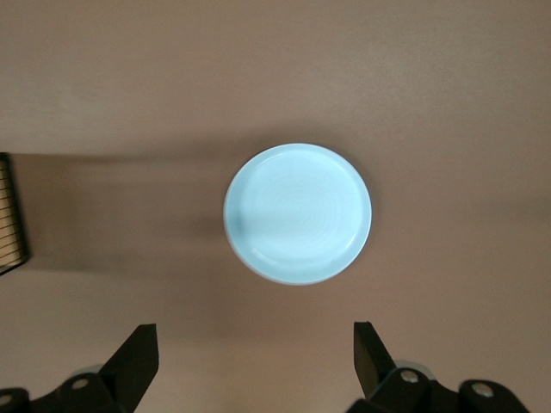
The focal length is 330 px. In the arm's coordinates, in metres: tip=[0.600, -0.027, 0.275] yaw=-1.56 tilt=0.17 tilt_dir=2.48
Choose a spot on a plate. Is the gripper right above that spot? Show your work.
Plate: at (297, 204)
Where the gripper would land: (290, 200)
Gap right in the picture: about 0.009 m
Gap up in the picture: about -0.005 m
Picture right, in the arm's axes = (cos(yaw), sin(yaw)) = (cos(-1.56), sin(-1.56)) = (0.011, -1.000)
Picture up, in the arm's axes = (-sin(yaw), cos(yaw)) = (1.000, 0.011)
Move = gap right * picture right + gap up * picture up = 0.009 * (0.011, -1.000) + (-0.005) * (1.000, 0.011) = (-0.005, -0.009) m
Target = tip + move = (0.600, -0.027) + (-0.005, -0.009) = (0.595, -0.036) m
Length of the move = sqrt((-0.005)^2 + (-0.009)^2) = 0.010 m
Lined up (within 0.02 m)? 0.010 < 0.02, so yes
